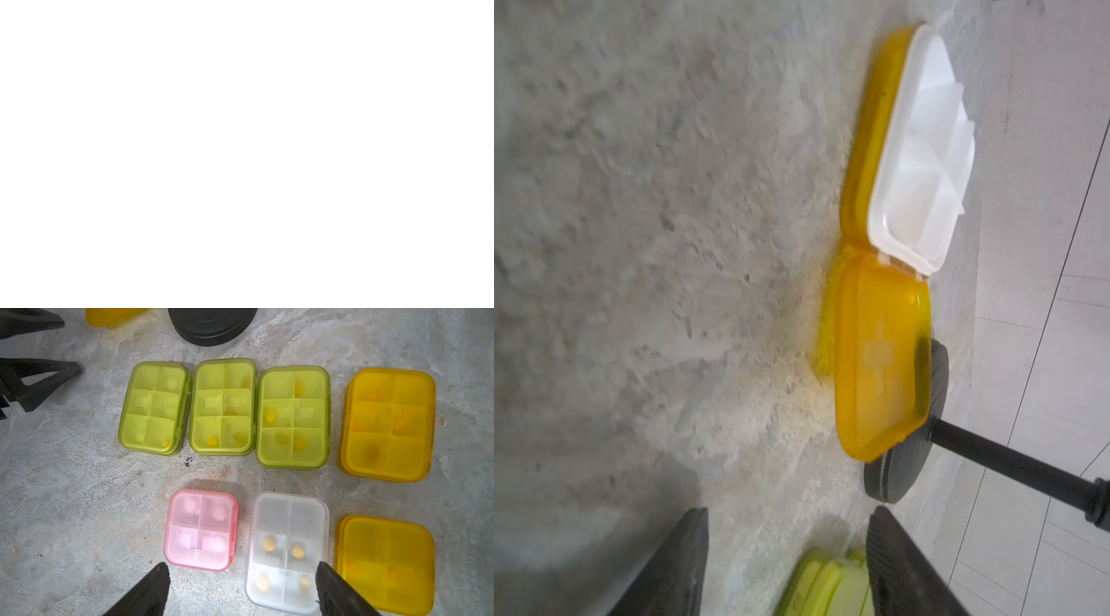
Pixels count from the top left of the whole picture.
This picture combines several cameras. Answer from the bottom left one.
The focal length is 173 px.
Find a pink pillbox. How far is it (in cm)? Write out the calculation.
Position in the image: (200, 530)
Edge pixels: (166, 526), (235, 533)
Size in the image = √((235 − 166)² + (533 − 526)²) = 69 px
Actual size ≈ 7.0 cm
Distance = focal length × actual size / size in the image = 173 × 7.0 / 69 = 17.6 cm
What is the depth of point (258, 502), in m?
0.17
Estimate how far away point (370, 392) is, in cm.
16.5
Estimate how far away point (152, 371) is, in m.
0.20
